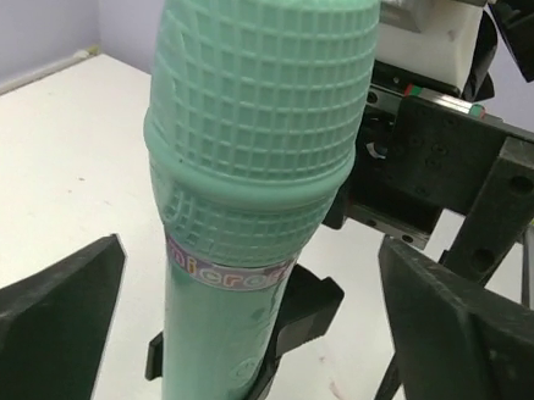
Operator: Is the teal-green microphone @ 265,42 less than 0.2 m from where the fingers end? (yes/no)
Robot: yes
